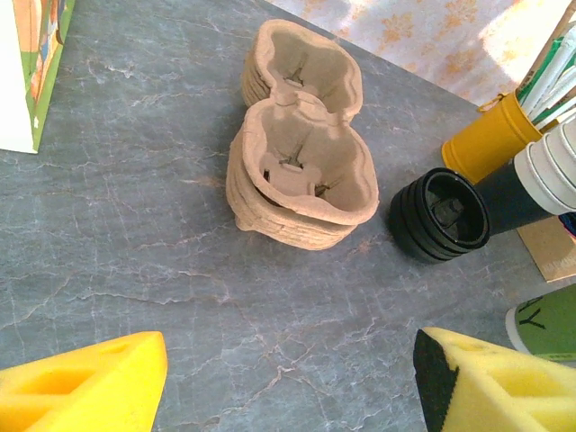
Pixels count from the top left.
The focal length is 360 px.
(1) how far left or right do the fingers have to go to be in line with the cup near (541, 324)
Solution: right: 26.8 centimeters
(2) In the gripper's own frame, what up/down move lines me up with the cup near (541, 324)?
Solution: down: 19.2 centimeters
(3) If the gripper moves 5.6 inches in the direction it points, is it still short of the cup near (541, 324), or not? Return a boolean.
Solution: true
